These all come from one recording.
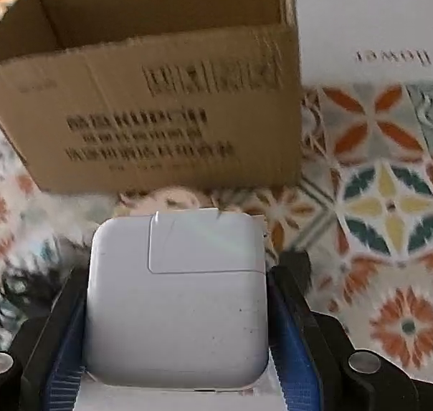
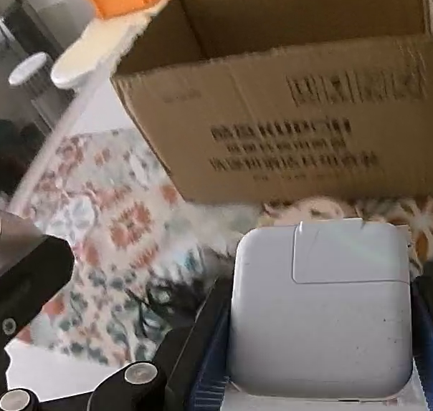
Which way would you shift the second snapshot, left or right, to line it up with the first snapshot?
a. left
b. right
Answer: a.
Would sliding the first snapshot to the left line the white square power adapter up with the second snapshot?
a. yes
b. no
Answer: b.
